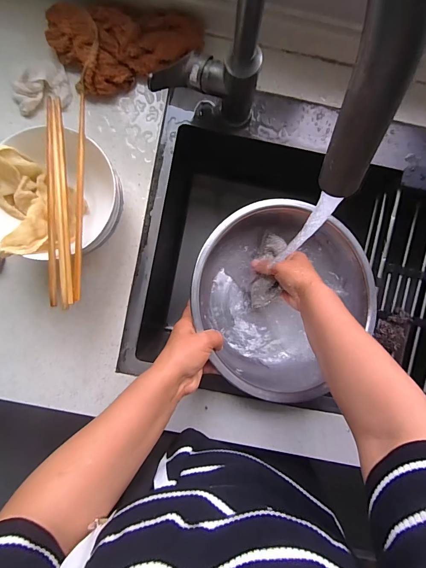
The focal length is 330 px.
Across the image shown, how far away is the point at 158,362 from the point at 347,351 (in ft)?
0.72

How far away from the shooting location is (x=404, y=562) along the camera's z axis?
0.22m

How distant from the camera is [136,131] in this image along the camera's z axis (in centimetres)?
48.8

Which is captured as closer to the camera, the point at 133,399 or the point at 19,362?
the point at 133,399

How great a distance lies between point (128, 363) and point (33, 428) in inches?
62.28

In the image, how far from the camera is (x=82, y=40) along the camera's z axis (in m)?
0.44

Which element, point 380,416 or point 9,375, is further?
point 9,375

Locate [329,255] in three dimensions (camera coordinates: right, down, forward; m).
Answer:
(0.196, -0.049, 0.556)

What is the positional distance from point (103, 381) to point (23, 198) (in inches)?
11.01

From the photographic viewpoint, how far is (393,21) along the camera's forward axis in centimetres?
11.0

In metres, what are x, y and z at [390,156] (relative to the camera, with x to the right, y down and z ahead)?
(0.266, -0.190, 0.494)

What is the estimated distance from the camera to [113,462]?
1.104 feet

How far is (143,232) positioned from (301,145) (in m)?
0.27

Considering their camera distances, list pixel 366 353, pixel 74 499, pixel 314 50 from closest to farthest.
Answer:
pixel 74 499 < pixel 366 353 < pixel 314 50

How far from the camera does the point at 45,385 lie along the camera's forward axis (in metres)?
0.50

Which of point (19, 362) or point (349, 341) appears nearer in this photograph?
point (349, 341)

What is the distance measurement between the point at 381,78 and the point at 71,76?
0.49 metres

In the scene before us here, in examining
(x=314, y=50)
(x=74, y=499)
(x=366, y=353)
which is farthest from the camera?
(x=314, y=50)

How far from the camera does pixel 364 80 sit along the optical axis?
5.01 inches

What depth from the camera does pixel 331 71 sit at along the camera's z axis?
0.48m

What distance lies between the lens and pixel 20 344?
501 millimetres

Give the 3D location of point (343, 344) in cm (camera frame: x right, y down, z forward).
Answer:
(15.2, 7.1, 38.4)

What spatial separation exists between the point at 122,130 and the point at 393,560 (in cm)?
56.2
